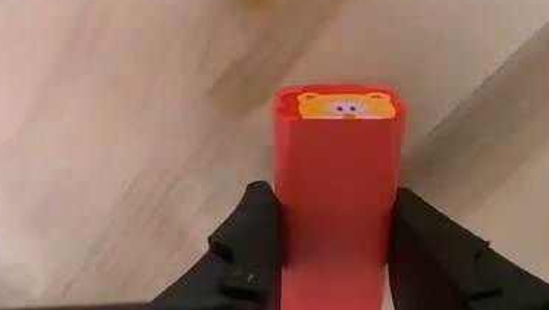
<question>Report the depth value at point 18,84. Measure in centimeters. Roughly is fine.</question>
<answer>approx. 11 cm</answer>
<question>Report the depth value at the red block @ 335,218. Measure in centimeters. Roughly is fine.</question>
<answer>approx. 10 cm</answer>
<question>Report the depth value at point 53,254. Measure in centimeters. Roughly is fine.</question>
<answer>approx. 14 cm</answer>
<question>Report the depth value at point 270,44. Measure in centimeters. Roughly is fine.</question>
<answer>approx. 11 cm</answer>
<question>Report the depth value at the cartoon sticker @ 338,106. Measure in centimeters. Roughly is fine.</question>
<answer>approx. 9 cm</answer>
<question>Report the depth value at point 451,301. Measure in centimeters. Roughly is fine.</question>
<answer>approx. 7 cm</answer>
